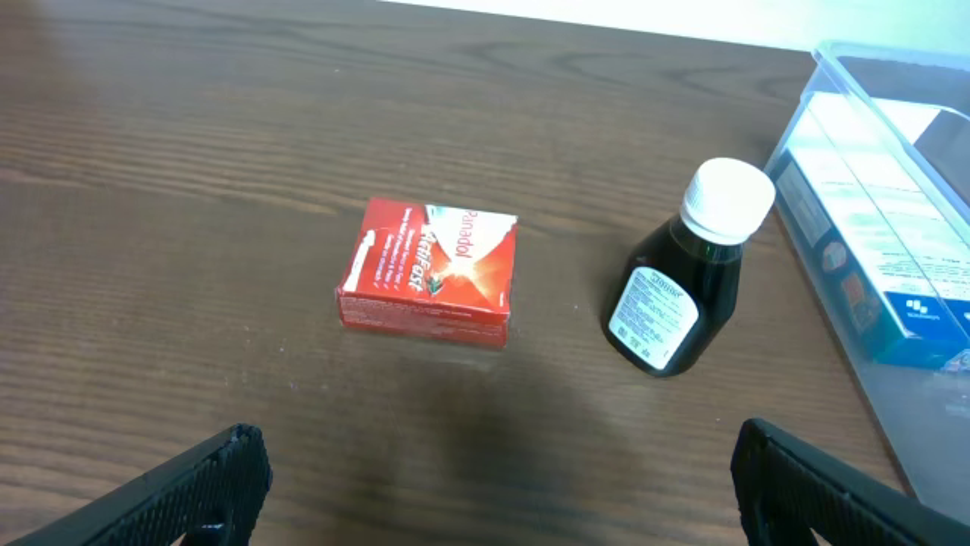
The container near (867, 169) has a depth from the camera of 28.7 cm.
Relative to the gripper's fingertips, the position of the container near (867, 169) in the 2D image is higher.
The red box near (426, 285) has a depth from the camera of 24.3 cm.
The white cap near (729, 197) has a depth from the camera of 18.3 cm.
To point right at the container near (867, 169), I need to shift 22.4 cm to the right and 0.1 cm up.
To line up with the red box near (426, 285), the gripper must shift left.
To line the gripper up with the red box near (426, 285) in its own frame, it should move 3.0 cm to the left and 4.0 cm down.
